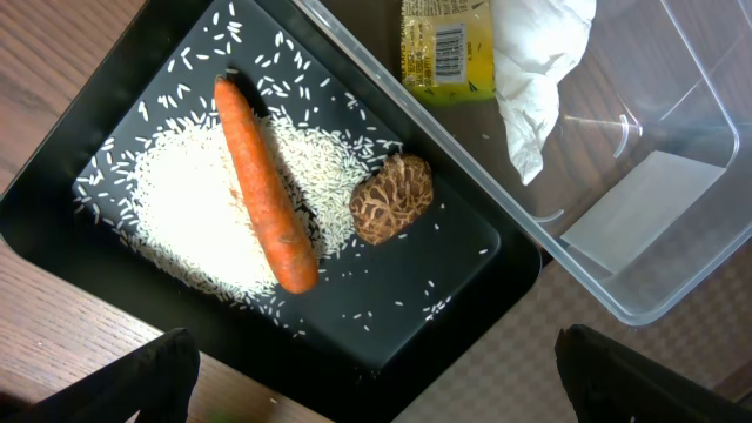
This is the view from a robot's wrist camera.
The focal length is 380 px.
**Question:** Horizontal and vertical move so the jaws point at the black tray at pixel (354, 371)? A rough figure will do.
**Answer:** 0.02 metres left and 0.18 metres down in the tool frame.

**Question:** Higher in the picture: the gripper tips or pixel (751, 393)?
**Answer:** The gripper tips are higher in the picture.

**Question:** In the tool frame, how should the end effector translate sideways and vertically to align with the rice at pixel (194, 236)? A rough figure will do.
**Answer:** To center the rice at pixel (194, 236) on the tool axis, the gripper moves 0.12 metres left and 0.05 metres down.

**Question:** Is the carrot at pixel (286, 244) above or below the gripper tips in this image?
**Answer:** In the image, the carrot at pixel (286, 244) is above the gripper tips.

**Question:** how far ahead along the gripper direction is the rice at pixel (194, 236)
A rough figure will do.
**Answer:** Roughly 0.14 metres.

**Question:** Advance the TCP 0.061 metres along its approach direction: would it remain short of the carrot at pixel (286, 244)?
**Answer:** yes

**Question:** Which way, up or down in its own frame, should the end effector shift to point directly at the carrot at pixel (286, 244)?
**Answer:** In the gripper's own frame, pointing straight at the carrot at pixel (286, 244) requires the gripper to move down.

